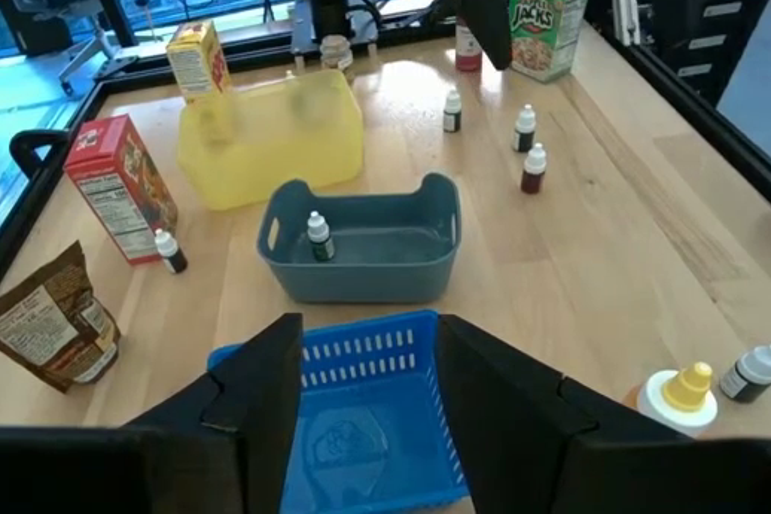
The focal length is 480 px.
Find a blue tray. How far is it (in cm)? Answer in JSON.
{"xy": [372, 461], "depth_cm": 30.6}
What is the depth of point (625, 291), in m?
0.36
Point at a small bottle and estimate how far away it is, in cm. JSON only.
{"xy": [174, 259], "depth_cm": 44.4}
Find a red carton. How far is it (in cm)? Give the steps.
Pixel: (107, 169)
Opposite edges: (86, 124), (158, 258)
Size in the image = √((158 − 86)² + (258 − 124)²) = 152 px
Real size ≈ 13.5 cm
Distance from the camera = focal length × real size / size in the image = 480 × 13.5 / 152 = 42.6 cm
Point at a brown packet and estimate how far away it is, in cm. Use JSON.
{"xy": [45, 322], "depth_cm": 33.8}
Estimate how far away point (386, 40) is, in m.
0.70
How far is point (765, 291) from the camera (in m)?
0.34
